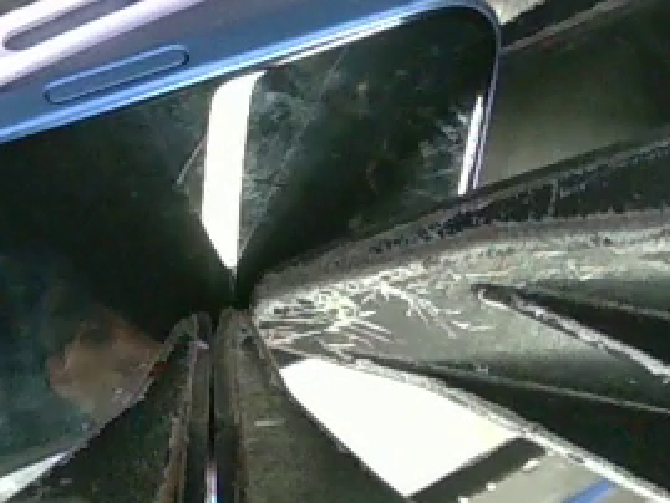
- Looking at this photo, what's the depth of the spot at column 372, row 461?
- 27.8 centimeters
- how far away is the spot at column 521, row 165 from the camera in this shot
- 15.3 centimeters
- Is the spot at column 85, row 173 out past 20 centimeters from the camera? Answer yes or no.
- no
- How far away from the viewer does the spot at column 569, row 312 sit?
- 13.3 centimeters
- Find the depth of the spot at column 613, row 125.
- 14.6 centimeters
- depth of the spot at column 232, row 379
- 11.2 centimeters
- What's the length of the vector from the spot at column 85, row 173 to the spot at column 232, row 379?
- 3.1 centimeters
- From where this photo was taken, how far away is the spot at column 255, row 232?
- 13.8 centimeters
